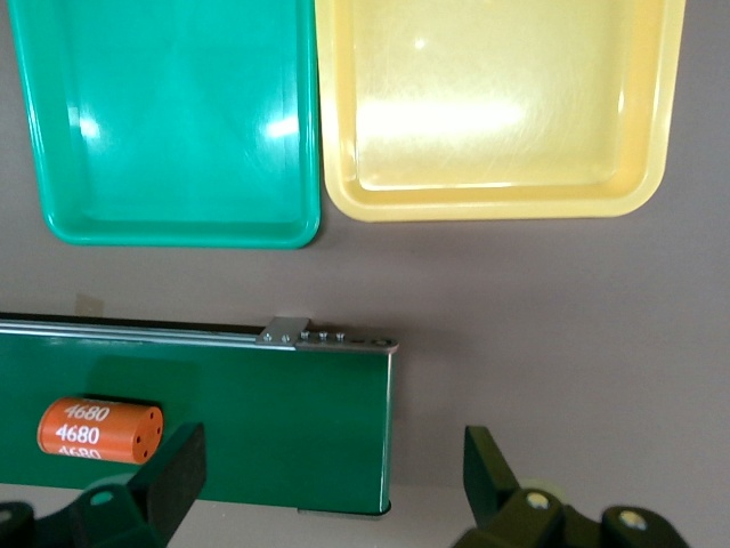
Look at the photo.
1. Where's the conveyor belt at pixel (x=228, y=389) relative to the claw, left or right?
left
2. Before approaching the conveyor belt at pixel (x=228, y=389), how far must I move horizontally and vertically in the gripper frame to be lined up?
left by 10.3 centimetres; down by 5.8 centimetres
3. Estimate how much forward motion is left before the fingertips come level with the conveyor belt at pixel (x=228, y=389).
19.9 centimetres
